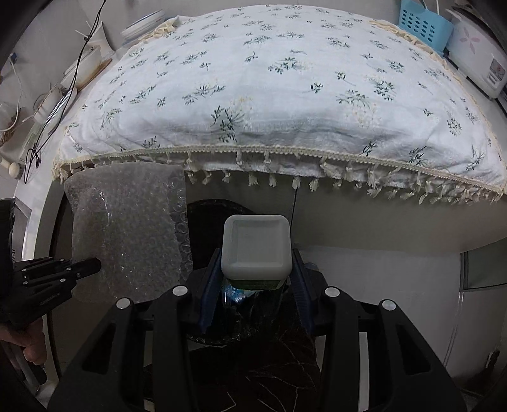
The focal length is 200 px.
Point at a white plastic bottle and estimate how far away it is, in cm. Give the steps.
Position in the image: (256, 244)
Edges: (221, 252), (291, 252)
Apparent size = 291 − 221 = 70 px
Actual size ≈ 3.9 cm
Distance = focal length × actual size ÷ apparent size = 200 × 3.9 ÷ 70 = 11.1 cm
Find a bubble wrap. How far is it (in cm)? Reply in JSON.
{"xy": [126, 228], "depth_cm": 17.6}
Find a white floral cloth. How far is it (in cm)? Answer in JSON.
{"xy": [285, 94], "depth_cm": 16.4}
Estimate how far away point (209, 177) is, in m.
0.28
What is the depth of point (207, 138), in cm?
18.9
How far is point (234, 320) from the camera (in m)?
0.32
